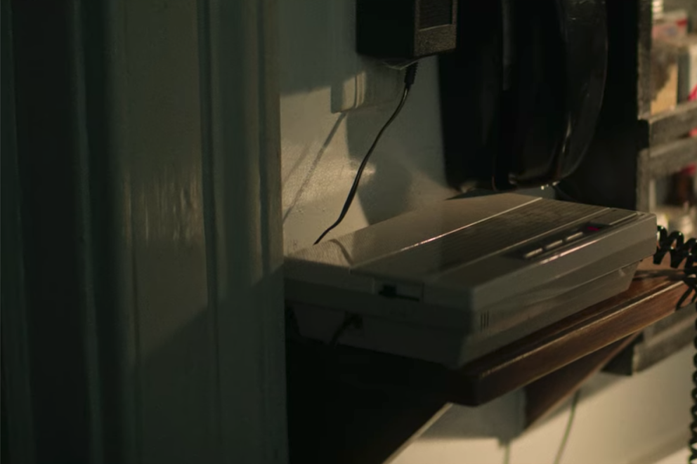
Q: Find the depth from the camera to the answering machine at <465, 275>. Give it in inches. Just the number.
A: 45.8
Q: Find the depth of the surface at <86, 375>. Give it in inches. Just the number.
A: 44.0
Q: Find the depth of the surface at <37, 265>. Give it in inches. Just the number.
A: 44.0
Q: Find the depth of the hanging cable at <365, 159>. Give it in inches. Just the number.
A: 51.8
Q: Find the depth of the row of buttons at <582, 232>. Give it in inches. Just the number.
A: 49.6
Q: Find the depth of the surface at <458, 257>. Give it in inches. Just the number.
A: 47.5
